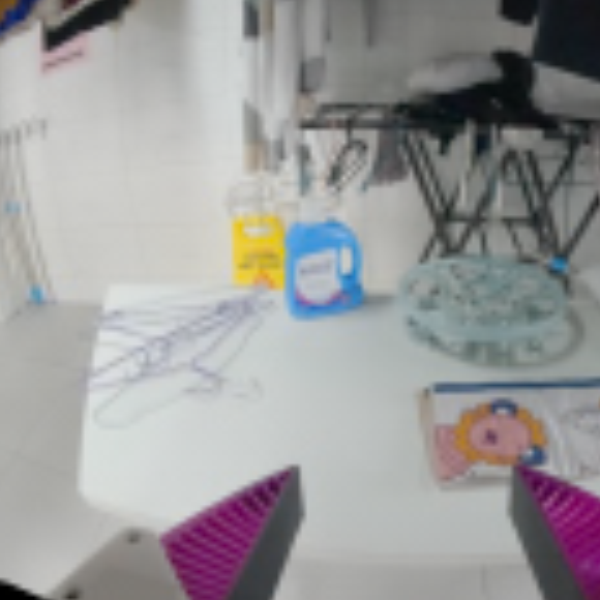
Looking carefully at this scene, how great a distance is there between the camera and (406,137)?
52.31 inches

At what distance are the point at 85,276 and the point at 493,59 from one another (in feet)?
7.810

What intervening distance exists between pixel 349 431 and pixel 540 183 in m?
1.054

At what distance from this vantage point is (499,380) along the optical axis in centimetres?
66.0

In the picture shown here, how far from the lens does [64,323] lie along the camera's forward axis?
256.6 centimetres

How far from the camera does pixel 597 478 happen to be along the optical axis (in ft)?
1.462

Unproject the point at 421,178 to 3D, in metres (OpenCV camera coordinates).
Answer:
(0.374, -0.390, 1.369)

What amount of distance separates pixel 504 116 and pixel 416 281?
0.729 meters

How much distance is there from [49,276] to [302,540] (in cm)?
270.5

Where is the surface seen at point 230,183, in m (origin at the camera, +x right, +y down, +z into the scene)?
(-0.338, -0.527, 2.029)

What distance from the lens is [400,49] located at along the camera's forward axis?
1.560 meters

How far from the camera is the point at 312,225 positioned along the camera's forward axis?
82.0cm

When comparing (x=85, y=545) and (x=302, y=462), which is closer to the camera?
(x=302, y=462)

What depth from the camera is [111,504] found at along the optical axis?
20.35 inches

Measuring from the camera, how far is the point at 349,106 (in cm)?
168.9

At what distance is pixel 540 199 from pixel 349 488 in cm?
114.9

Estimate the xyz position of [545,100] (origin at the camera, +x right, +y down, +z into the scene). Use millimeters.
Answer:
(813, -709, 1294)

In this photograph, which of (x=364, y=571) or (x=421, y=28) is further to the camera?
(x=421, y=28)

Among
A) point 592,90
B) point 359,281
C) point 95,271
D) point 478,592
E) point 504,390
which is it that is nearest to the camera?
point 504,390

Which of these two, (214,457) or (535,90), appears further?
(535,90)

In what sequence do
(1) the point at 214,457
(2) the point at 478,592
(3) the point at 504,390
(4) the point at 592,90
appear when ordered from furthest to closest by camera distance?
1. (4) the point at 592,90
2. (2) the point at 478,592
3. (3) the point at 504,390
4. (1) the point at 214,457

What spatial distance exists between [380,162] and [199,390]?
3.717 ft

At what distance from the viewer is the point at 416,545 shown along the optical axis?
0.428 meters
